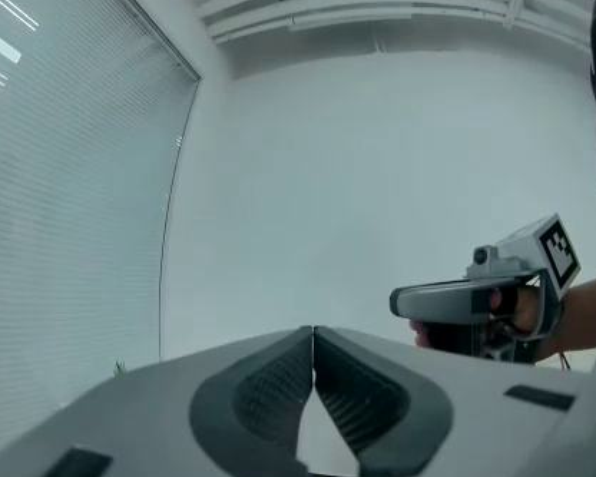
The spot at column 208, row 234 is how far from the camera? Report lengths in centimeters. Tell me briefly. Roughly 123.6 cm from the viewpoint.
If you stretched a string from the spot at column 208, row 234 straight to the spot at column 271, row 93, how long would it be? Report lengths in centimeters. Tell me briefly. Estimated: 104.0 cm.
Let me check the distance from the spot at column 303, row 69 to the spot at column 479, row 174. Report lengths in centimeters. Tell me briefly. approx 132.7 cm
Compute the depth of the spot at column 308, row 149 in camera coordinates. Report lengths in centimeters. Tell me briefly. 114.6 cm.
